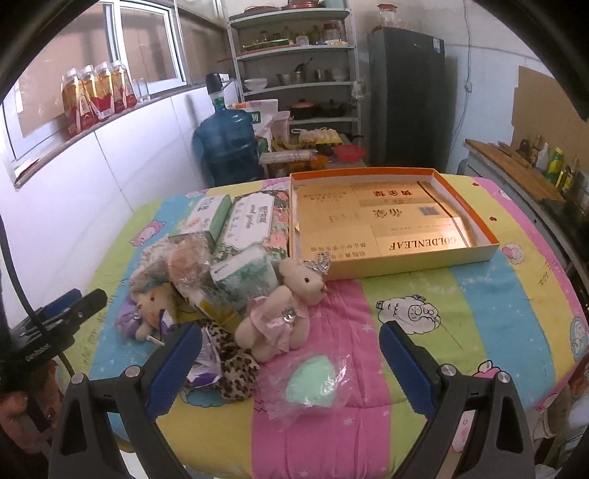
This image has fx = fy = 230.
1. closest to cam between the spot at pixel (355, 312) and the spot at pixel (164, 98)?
the spot at pixel (355, 312)
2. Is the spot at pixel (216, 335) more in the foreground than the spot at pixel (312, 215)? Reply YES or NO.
YES
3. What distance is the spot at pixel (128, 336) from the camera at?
238 mm
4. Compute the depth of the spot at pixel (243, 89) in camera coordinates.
1507 mm
